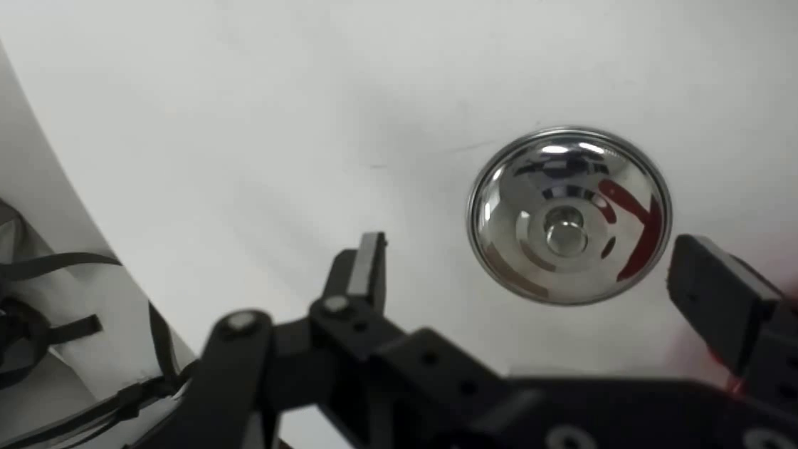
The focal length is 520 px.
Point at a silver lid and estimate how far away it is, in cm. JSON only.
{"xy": [567, 202], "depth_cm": 24.1}
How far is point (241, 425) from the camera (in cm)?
8.1
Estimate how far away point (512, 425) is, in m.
0.074
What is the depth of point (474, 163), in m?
0.248
